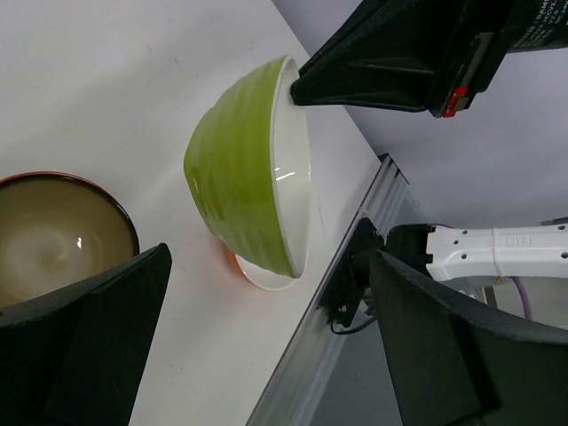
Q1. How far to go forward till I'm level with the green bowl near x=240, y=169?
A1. 2.0 cm.

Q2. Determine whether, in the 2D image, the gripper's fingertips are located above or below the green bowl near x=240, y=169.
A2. Below.

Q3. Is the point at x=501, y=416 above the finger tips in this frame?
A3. No.

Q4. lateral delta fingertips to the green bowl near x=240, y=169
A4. Left by 1.1 cm.

